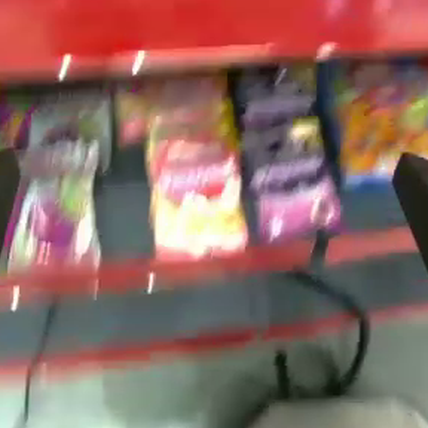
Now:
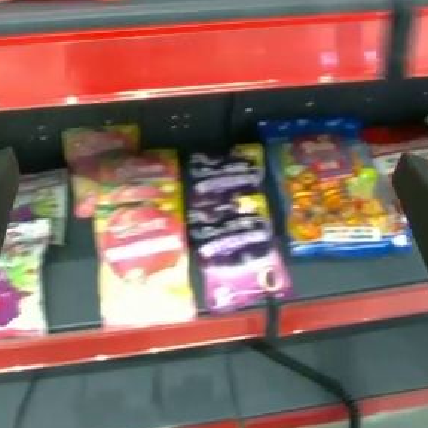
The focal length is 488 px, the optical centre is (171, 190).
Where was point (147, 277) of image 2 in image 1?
[199, 204]
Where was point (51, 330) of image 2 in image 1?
[104, 254]
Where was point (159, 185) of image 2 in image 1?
[209, 106]
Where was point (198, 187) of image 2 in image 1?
[247, 110]
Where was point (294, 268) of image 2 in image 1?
[347, 197]
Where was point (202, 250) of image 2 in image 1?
[255, 178]
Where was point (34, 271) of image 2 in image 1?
[86, 194]
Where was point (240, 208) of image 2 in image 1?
[293, 132]
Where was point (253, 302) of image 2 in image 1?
[305, 232]
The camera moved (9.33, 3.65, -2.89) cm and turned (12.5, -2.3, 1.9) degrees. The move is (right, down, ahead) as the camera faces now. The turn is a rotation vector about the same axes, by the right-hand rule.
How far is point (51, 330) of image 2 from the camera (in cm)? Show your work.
Match in image 1: (104, 254)
Lens distortion: small
Corrected for the turn = (104, 254) rotated by (-12.5, 2.3, -1.9) degrees = (125, 369)
Disparity in x = 125 − 51 = 74 px
Pixels from centre = 125 − 171 = -46 px
Depth = (focal length × move right − pixels from centre × move ahead) / disparity = (488 × 9.33 − (-46) × (-2.89)) / 74 = (4553.04 − 132.94) / 74 = 4420.1 / 74 = 59.7 cm
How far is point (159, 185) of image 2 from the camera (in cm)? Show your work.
Match in image 1: (209, 106)
Lens distortion: small
Corrected for the turn = (209, 106) rotated by (-12.5, 2.3, -1.9) degrees = (227, 212)
Disparity in x = 227 − 159 = 68 px
Pixels from centre = 227 − 171 = 56 px
Depth = (focal length × move right − pixels from centre × move ahead) / disparity = (488 × 9.33 − 56 × (-2.89)) / 68 = (4553.04 − (-161.84)) / 68 = 4714.88 / 68 = 69.3 cm
